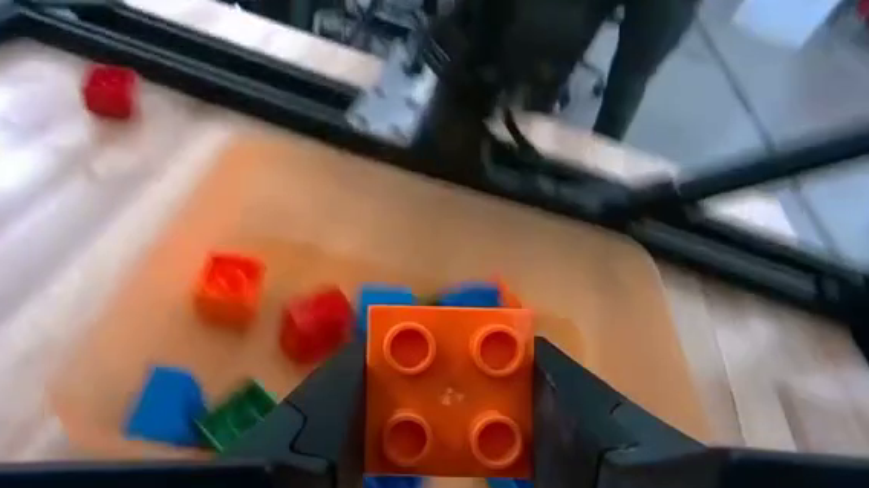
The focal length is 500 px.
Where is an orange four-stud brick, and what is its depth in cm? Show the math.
Pixel: (447, 389)
Endpoints: (448, 477), (450, 305)
Span in pixels = √((450 − 448)² + (477 − 305)²) = 172 px
Physical span ≈ 3.1 cm
Depth = focal length × physical span / span in pixels = 500 × 3.1 / 172 = 9.0 cm
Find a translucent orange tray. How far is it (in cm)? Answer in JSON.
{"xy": [571, 262], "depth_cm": 31.2}
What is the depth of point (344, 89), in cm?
44.7
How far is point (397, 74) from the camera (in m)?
0.47
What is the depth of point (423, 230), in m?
0.35
